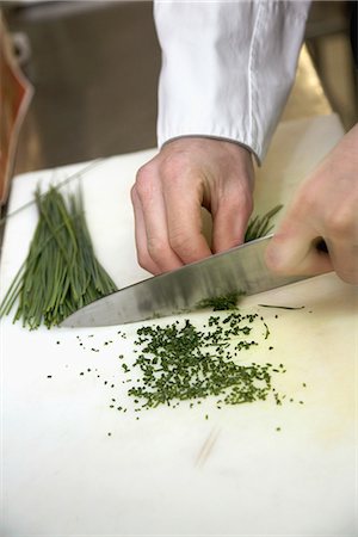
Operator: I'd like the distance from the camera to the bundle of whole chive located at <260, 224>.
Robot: about 99.7 cm
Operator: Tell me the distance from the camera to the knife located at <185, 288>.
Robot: about 92.1 cm
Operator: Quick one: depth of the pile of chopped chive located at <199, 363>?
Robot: about 89.1 cm
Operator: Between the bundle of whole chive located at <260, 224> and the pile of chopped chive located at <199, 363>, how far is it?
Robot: about 16.2 cm
